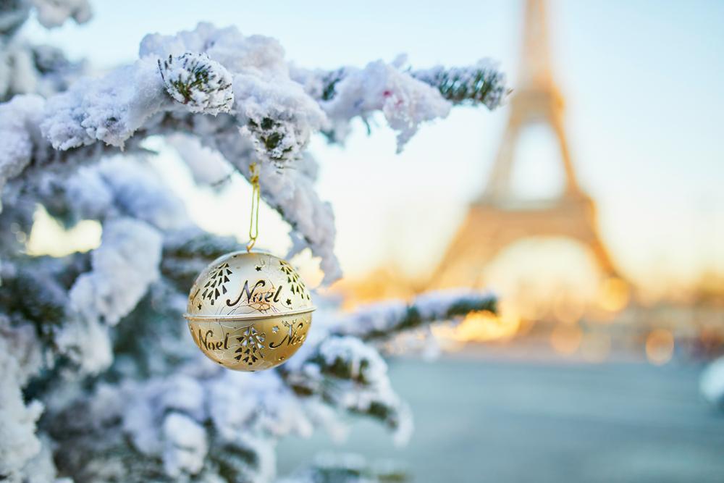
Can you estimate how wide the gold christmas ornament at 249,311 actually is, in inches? To fit around the gold christmas ornament at 249,311, the fingers should spread 2.9 inches.
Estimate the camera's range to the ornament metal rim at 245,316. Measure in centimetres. The ornament metal rim at 245,316 is at a depth of 54.7 centimetres.
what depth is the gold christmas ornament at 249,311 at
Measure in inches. The z-distance from the camera to the gold christmas ornament at 249,311 is 21.6 inches.
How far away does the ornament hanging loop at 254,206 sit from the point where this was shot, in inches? The z-distance from the camera to the ornament hanging loop at 254,206 is 23.8 inches.
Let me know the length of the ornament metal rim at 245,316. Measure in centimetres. The estimated length of the ornament metal rim at 245,316 is 7.4 centimetres.
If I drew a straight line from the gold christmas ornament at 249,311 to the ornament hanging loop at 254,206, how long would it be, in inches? In the real scene, the gold christmas ornament at 249,311 and the ornament hanging loop at 254,206 are separated by 3.2 inches, point to point.
